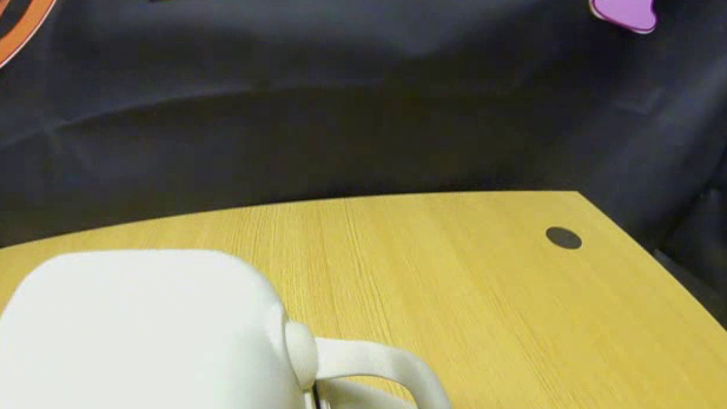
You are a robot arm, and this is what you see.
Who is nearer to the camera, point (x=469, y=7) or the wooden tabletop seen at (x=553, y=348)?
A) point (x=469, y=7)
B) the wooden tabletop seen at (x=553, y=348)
B

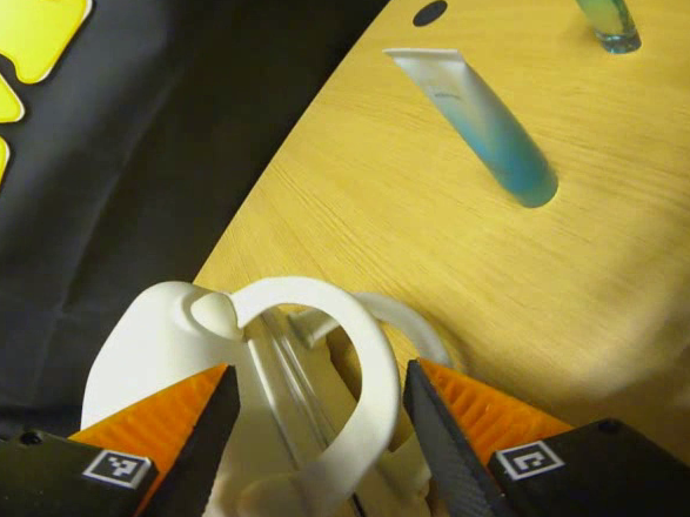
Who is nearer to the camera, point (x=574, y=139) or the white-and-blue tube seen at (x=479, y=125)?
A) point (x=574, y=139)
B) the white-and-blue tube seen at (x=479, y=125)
B

